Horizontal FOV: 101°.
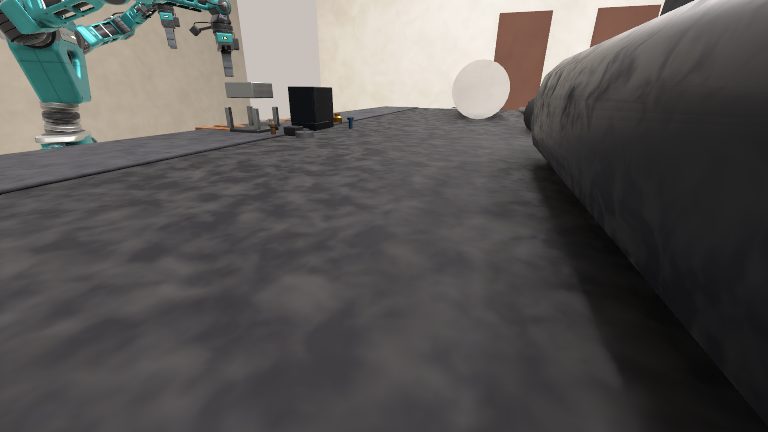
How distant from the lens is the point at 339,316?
22.1cm

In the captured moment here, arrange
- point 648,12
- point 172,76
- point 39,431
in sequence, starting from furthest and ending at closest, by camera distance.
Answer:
point 172,76 → point 648,12 → point 39,431

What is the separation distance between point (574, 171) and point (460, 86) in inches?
66.25

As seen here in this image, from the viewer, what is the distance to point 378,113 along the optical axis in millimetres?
2152

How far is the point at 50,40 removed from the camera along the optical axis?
1.001 metres

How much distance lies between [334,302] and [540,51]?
7080mm

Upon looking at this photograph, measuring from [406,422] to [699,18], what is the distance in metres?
0.276

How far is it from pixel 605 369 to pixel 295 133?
1.034 meters

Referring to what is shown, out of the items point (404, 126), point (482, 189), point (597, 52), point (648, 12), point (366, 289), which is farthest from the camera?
point (648, 12)

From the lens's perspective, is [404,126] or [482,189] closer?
[482,189]

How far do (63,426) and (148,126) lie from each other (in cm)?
815.1

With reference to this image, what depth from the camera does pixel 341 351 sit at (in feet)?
0.626

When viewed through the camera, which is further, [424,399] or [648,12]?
[648,12]

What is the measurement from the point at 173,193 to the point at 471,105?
173.4cm

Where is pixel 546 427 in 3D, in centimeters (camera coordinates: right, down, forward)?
(7.6, 9.9, 14.9)

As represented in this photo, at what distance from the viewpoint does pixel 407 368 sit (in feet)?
0.590

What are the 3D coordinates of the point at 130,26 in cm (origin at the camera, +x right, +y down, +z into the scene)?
(-119.0, -88.9, 149.7)

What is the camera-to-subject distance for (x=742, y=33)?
0.138m

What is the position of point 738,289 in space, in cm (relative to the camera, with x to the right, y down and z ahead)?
(12.7, 2.6, 11.4)

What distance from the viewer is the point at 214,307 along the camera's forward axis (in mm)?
228

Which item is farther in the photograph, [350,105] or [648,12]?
[350,105]

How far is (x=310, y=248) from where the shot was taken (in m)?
0.315

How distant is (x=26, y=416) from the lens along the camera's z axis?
0.151 m
